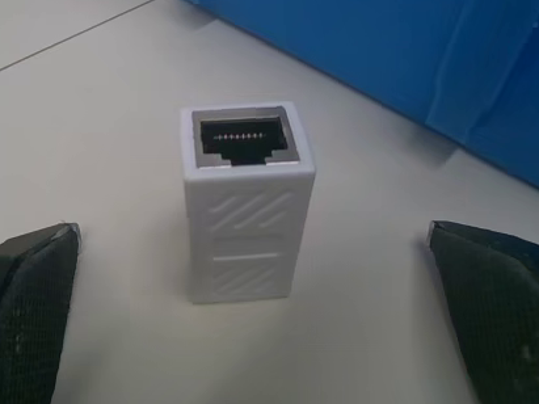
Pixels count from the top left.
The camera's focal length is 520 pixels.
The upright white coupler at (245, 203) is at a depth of 82 millimetres.
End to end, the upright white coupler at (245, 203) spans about 37 millimetres.
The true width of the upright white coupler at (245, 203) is 19 millimetres.
